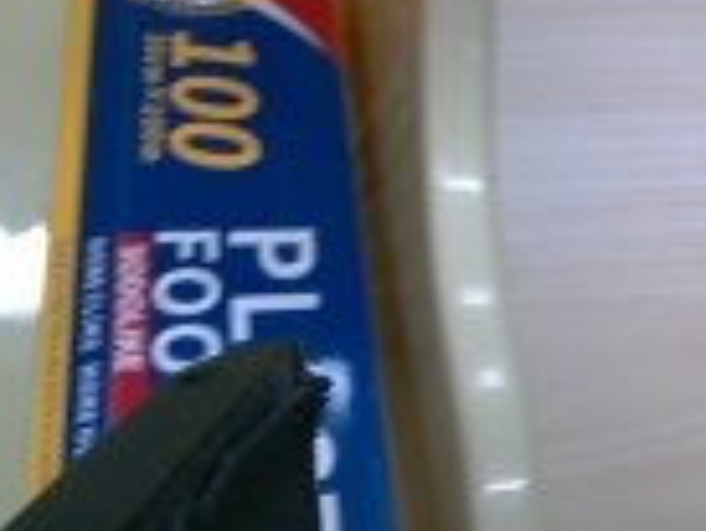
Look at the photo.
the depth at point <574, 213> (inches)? 12.4 inches
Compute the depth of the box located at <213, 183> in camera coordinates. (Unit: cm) 20.4 centimetres
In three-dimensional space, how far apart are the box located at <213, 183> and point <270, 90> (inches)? 0.9 inches
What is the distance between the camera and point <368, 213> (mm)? 206 millimetres
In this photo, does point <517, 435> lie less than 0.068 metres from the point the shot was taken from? no
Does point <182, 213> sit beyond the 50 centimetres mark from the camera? no
